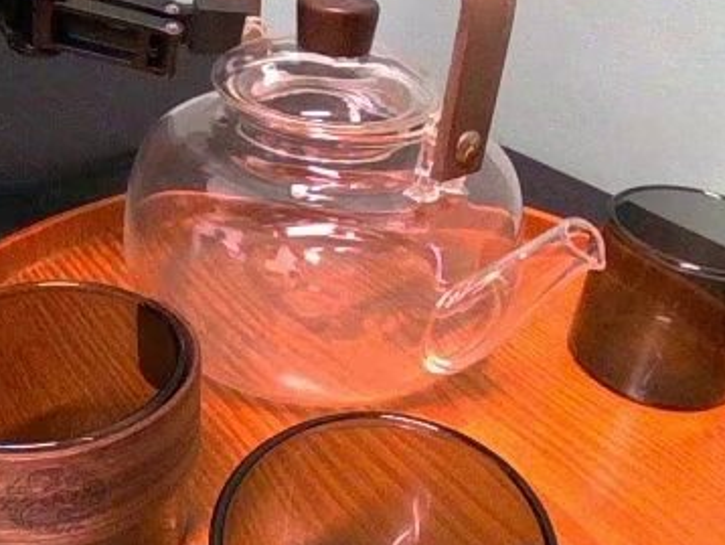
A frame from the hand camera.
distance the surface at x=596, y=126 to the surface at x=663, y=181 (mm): 50
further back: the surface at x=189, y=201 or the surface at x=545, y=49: surface at x=545, y=49
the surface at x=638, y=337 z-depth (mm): 282
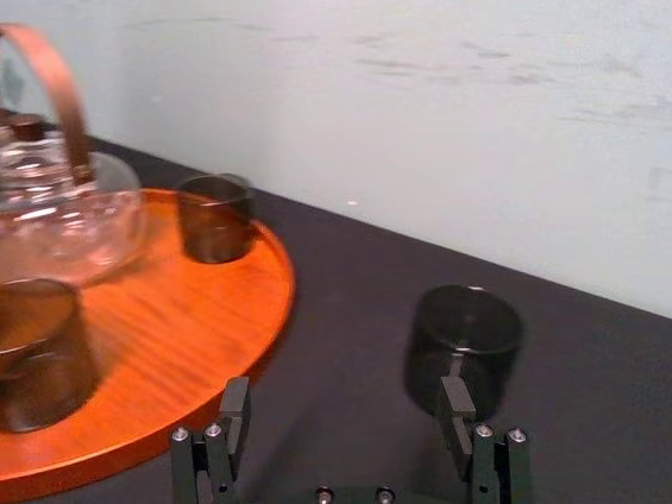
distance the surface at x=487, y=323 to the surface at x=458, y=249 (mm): 171
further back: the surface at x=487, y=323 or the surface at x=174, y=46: surface at x=174, y=46
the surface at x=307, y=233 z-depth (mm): 474
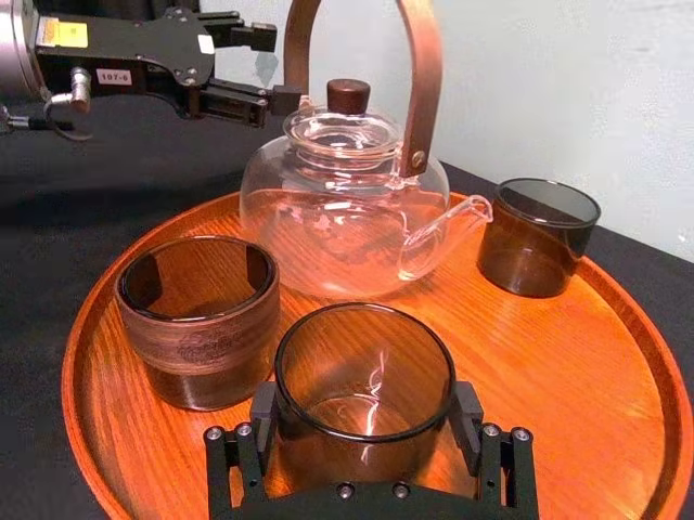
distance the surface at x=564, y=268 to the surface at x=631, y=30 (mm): 211
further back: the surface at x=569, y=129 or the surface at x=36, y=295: surface at x=569, y=129
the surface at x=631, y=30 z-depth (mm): 332
